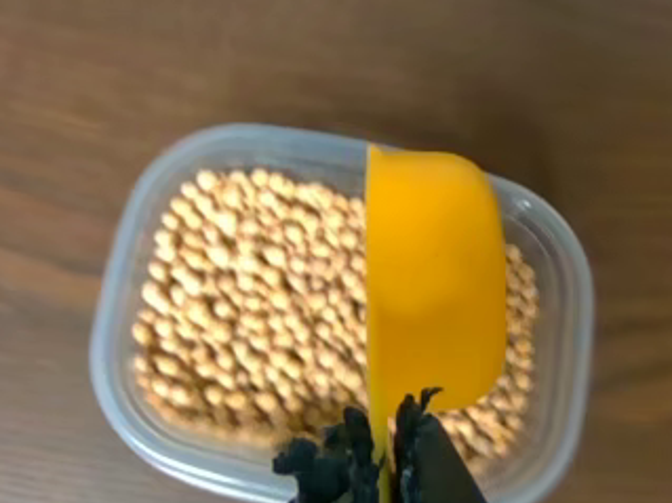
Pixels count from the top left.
How far would I have to move to get from point (x=68, y=400) to point (x=57, y=499) in a straight line? Measure in millimetres.

About 38 millimeters

I want to know how far point (x=546, y=299) is from the camera. Measure in millimetres.

About 246 millimeters

I want to know how far point (x=66, y=51) is from the camera. Measure in millimetres.

About 309 millimeters

What's the as-the-crow-flies distance from point (x=232, y=188) to point (x=582, y=287)? Measure in millimetres.

About 126 millimeters

Based on this photo, what's the distance between point (x=546, y=299) and point (x=66, y=51)? Measure in millimetres.

About 234 millimeters

Estimate how far from the lens point (x=57, y=499) is. Measure in millimetres.

About 275 millimeters

Camera distance of point (x=232, y=188)? Measure in millimetres.

About 241 millimeters

How far away does point (x=582, y=287) sit from the point where this was shot? Measure in millimetres.

About 231 millimeters

